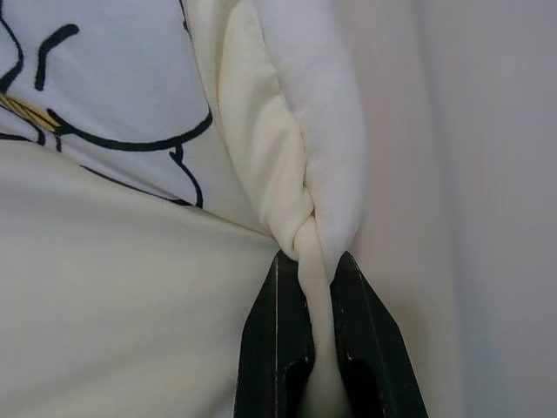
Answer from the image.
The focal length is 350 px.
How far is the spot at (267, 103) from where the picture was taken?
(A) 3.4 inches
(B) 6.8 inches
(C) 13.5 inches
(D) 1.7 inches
(A)
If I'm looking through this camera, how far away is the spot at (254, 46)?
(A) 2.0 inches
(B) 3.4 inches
(B)
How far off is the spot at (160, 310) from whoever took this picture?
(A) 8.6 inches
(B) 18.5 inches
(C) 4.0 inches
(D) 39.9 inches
(C)
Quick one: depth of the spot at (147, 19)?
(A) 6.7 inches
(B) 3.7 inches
(B)
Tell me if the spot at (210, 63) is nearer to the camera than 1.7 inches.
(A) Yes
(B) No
(B)
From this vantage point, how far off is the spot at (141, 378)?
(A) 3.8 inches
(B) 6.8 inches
(A)
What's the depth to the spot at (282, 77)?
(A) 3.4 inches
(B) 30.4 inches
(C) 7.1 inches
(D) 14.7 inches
(A)
